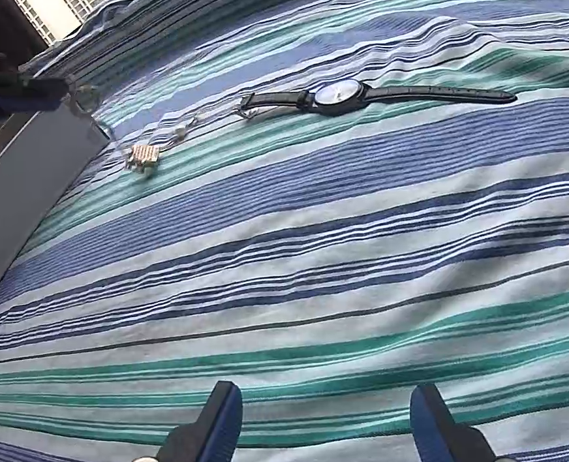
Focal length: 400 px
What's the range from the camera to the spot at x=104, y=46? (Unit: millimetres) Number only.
601
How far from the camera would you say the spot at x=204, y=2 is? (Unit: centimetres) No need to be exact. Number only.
55
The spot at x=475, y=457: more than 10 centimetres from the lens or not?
no
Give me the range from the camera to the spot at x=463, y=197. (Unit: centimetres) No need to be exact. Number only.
18
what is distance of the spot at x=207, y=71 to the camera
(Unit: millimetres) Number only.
445
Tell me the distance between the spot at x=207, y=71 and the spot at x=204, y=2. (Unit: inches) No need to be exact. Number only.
8
